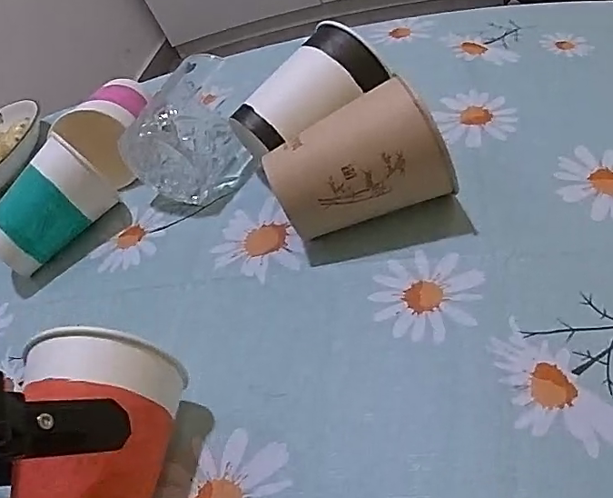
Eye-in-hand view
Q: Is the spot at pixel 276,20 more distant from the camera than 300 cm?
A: Nope
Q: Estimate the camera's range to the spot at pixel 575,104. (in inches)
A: Roughly 13.1 in
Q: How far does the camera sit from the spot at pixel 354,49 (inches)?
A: Roughly 12.7 in
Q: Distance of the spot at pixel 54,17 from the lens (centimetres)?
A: Roughly 121.9 cm
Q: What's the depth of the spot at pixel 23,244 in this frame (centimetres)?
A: Roughly 34.8 cm
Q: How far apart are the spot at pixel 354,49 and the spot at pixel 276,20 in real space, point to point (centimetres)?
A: Roughly 141.5 cm
